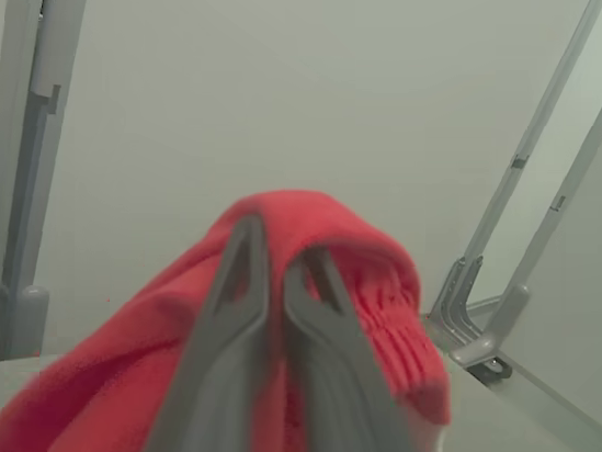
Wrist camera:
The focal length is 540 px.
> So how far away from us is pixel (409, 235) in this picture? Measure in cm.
108.4 cm.
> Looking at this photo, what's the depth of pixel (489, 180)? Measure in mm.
1161 mm.
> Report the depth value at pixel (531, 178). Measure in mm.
1169 mm.
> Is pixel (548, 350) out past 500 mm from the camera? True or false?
True.
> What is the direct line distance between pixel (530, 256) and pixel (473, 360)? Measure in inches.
9.7 in.
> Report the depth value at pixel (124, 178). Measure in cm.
65.1 cm.
